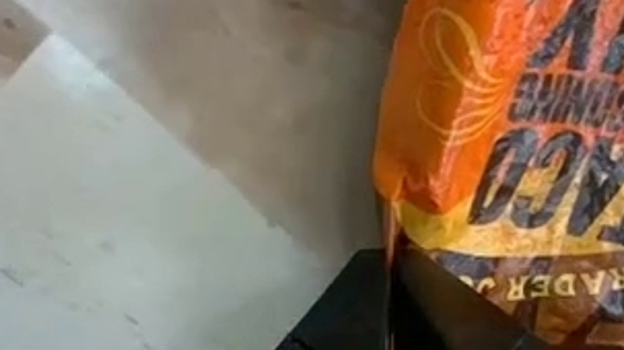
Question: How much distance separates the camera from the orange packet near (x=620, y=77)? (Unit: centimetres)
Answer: 9.7 centimetres

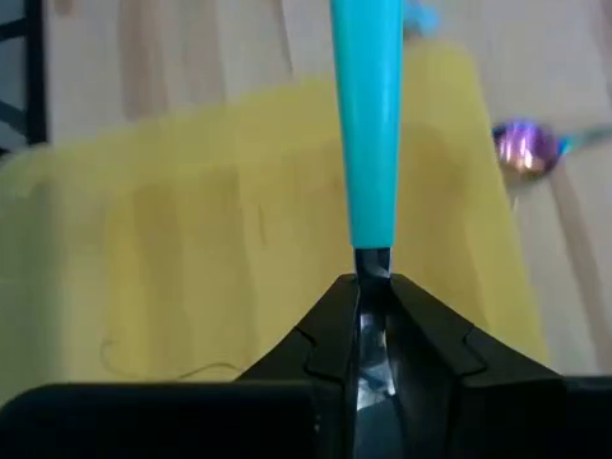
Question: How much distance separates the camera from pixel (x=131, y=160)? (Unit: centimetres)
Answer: 29.5 centimetres

